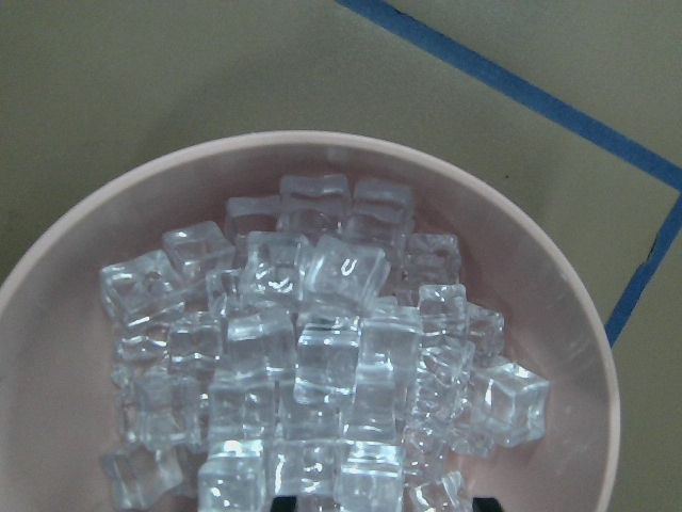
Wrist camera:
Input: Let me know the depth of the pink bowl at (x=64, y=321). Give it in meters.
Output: Roughly 0.170 m.
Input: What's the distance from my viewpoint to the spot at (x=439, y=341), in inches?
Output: 7.5 in from the camera.
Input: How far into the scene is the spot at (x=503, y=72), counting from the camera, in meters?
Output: I'd estimate 0.231 m.
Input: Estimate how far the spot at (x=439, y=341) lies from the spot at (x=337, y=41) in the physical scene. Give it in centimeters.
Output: Around 14.0 cm, point to point.
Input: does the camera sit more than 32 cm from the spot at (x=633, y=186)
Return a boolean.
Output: False
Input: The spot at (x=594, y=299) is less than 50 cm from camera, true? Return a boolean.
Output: True
